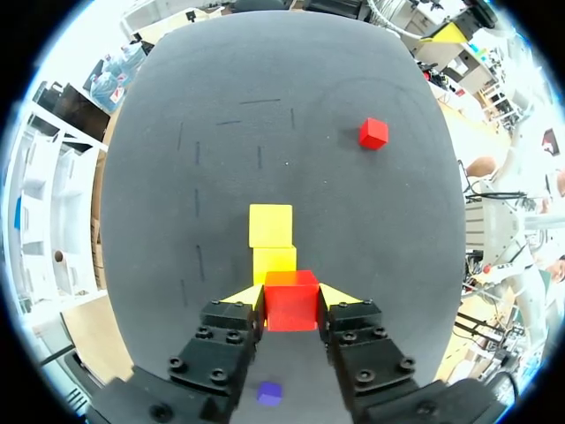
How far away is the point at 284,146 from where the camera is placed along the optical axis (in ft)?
0.742

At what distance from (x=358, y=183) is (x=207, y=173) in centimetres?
19.7

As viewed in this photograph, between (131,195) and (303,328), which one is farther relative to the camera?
(131,195)

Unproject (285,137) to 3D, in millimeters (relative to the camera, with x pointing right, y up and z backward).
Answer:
(-7, 102, -227)

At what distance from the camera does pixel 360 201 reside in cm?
22.9

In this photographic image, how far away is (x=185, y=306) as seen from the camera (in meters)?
0.201

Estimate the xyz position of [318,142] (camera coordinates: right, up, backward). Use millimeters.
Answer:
(36, 96, -230)

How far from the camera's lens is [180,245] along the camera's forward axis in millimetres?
207

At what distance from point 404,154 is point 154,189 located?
37.8cm

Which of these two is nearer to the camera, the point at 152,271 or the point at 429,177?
the point at 152,271

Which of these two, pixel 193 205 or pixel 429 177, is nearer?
pixel 193 205

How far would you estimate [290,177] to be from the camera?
224mm

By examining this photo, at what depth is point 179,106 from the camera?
0.717 ft

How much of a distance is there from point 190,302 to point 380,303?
262 millimetres

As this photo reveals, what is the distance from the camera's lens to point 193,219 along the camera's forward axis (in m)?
0.211

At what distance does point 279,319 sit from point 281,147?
0.644 ft

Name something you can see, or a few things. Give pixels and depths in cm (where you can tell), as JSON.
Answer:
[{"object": "loose red cube", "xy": [372, 133], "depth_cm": 20.5}, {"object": "held red cube", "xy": [293, 299], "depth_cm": 9.9}, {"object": "small purple cube", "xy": [269, 392]}]

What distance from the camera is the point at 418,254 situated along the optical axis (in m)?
0.232
